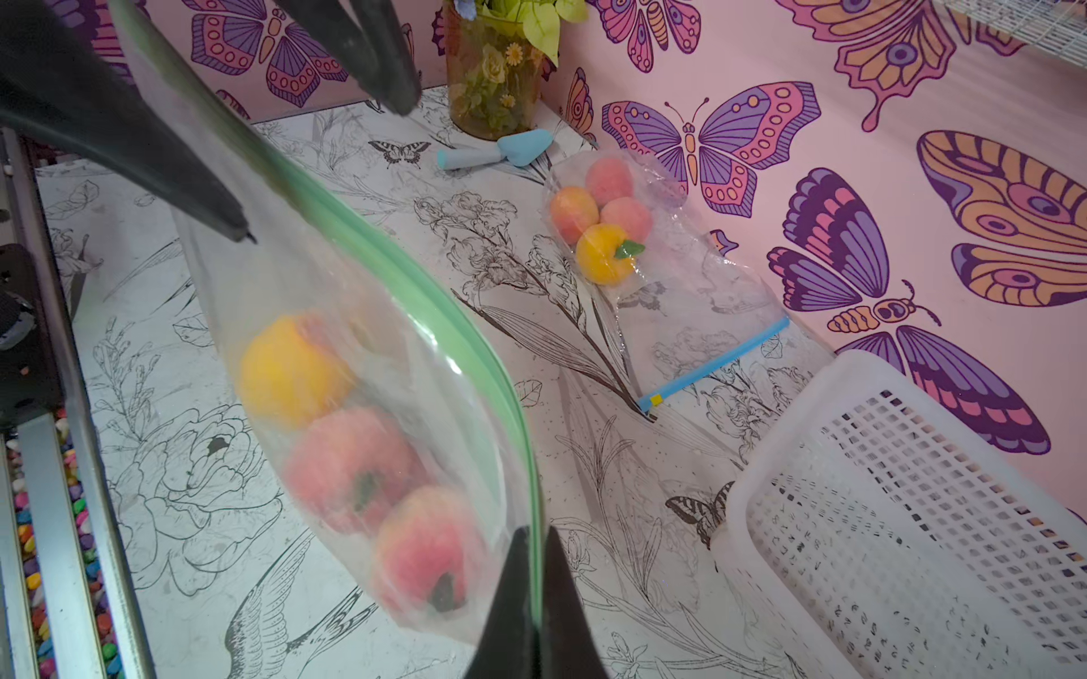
(1) Taking the yellow fruit at (606, 270) as reference, does the white basket at (907, 562) lie to the right or left of it in the picture?
Solution: right
(2) Looking at this image, is the peach at (575, 213) placed to the right or the left of the white basket at (907, 562)?
Solution: left
(3) In terms of width, is the peach at (575, 213) smaller than 130 millimetres? Yes or no?
Solution: yes
(4) Which direction on screen, down or up, brings the yellow fruit at (606, 270) to the white basket at (907, 562)?
Solution: down
(5) Down or up: in the picture, where is the peach at (575, 213) compared with the white basket at (907, 562)?
Solution: up
